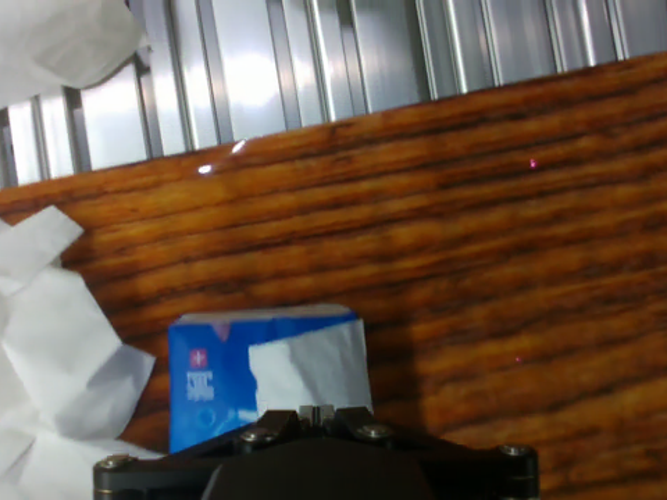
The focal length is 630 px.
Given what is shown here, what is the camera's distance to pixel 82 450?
1.040 feet

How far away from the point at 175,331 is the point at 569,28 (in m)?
0.285

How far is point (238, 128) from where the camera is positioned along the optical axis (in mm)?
356

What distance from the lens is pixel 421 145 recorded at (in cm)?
36.3

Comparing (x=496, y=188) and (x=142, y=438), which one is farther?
(x=496, y=188)

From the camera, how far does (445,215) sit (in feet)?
1.191

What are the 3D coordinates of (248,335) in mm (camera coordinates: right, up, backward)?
(-41, -41, -304)

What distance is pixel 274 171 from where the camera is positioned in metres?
0.355

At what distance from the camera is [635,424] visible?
0.368 m

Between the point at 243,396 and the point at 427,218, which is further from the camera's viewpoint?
the point at 427,218

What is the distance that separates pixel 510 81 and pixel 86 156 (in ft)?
0.809

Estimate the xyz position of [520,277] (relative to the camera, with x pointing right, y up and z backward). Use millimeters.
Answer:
(108, -16, -366)

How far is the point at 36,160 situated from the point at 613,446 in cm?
36.4

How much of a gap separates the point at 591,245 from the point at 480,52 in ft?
0.429

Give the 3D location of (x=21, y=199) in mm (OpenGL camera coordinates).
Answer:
(-170, 28, -342)

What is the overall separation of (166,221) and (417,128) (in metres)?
0.153

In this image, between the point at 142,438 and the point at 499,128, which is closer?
the point at 142,438

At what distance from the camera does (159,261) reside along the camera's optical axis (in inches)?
13.69

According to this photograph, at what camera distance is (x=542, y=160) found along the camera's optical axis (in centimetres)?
36.9

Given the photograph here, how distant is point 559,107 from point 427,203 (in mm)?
98

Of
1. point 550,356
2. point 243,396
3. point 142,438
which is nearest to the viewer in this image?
point 243,396

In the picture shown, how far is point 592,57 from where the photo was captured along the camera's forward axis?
0.375m

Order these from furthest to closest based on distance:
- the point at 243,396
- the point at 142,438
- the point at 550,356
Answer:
the point at 550,356 > the point at 142,438 > the point at 243,396
